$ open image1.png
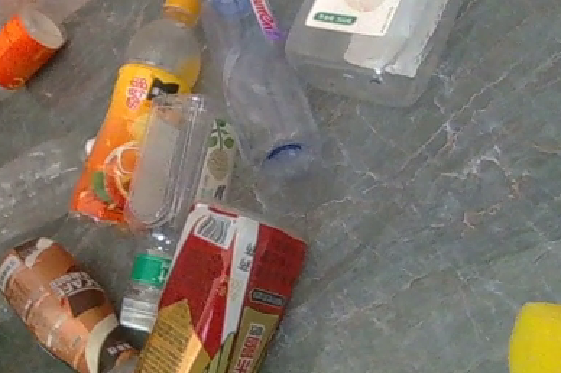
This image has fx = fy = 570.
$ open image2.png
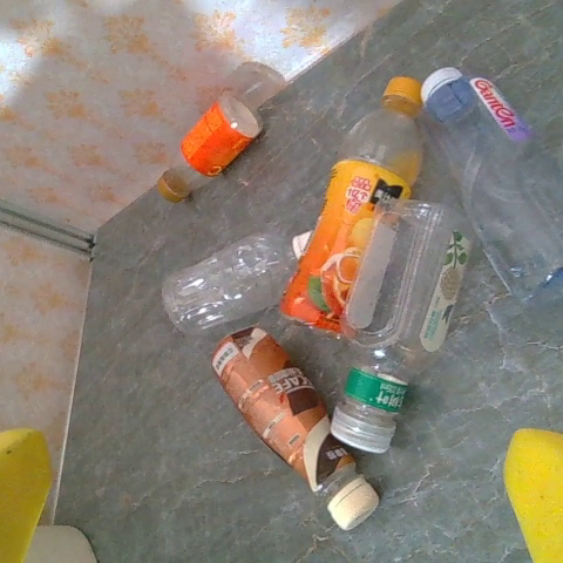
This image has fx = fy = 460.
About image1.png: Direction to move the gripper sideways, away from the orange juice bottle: right.
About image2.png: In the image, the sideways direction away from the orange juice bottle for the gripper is left.
